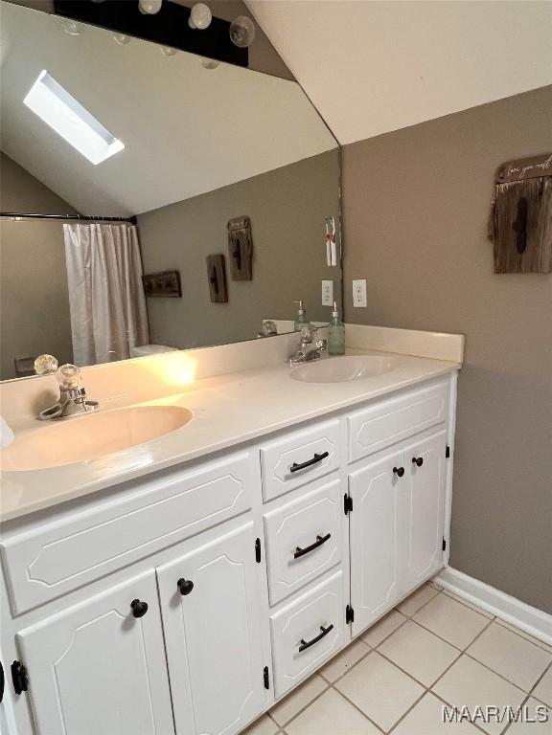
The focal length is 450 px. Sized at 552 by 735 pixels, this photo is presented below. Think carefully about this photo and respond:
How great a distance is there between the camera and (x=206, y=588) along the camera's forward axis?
1053mm

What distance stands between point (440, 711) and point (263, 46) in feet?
7.26

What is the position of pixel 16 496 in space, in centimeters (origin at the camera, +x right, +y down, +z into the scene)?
(-46, 23, 80)

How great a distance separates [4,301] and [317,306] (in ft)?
3.91

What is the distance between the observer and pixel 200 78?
148 centimetres

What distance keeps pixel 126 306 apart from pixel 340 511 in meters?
0.90

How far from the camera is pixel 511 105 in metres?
1.37

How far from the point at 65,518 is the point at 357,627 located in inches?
43.2

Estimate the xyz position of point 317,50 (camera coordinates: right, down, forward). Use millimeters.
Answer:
(142, -1080, 1546)

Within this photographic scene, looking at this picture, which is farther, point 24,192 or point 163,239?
point 163,239

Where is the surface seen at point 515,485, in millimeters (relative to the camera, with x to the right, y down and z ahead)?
(829, 410, 1577)

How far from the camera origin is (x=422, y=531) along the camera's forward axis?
65.7 inches

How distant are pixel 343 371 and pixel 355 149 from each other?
2.92ft

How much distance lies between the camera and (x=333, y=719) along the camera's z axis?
131cm

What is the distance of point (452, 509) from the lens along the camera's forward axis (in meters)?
1.78

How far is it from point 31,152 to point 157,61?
0.50 m

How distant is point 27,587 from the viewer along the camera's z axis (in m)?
0.80

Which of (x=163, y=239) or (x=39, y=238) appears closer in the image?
(x=39, y=238)

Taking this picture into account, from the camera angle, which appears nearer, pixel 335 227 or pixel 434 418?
pixel 434 418

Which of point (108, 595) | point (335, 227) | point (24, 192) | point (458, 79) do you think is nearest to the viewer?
point (108, 595)

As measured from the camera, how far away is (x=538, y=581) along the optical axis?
1565 millimetres

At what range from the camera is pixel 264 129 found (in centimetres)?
170

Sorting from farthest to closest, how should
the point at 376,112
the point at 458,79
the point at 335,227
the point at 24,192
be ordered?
the point at 335,227 → the point at 376,112 → the point at 458,79 → the point at 24,192
